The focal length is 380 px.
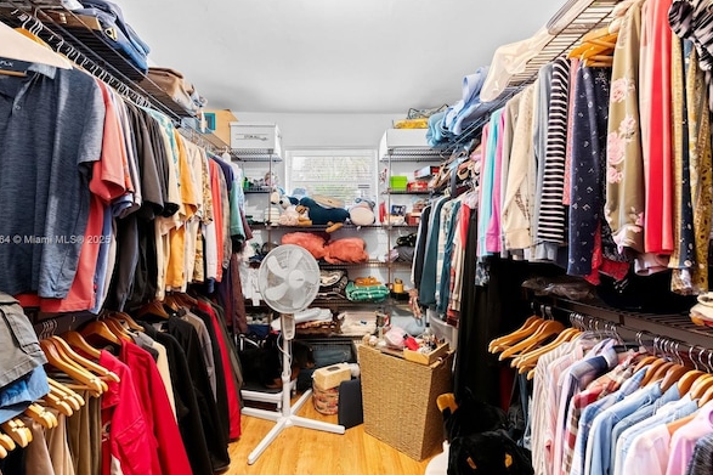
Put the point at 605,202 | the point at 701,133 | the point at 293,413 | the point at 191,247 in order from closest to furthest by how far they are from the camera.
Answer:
the point at 701,133 → the point at 605,202 → the point at 191,247 → the point at 293,413

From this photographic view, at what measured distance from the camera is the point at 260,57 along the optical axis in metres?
2.53

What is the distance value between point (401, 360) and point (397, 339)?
0.49 feet

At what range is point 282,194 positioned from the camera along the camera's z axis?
339cm

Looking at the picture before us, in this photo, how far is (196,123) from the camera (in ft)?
8.28

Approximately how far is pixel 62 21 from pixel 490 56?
235 cm

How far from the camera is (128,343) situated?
1396 millimetres

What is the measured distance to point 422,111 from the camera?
3.41 m

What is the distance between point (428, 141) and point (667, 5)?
233cm

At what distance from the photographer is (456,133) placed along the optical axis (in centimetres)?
234

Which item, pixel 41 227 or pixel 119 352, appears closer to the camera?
pixel 41 227

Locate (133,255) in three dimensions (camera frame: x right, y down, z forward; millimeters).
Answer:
(-807, 66, 1334)

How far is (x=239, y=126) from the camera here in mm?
3186

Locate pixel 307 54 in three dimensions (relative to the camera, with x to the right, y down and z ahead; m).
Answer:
(-0.32, -1.20, 2.48)

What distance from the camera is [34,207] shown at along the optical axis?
105 cm

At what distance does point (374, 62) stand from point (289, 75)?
0.65 metres

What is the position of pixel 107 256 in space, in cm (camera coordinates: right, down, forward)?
(-81, 6, 119)

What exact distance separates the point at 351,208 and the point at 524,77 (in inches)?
72.6

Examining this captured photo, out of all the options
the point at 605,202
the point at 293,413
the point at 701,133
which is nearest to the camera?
the point at 701,133

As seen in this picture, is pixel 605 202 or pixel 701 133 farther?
pixel 605 202

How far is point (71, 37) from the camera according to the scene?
1.44 meters

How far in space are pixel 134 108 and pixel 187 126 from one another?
1.10 m

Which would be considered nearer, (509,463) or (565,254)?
(565,254)
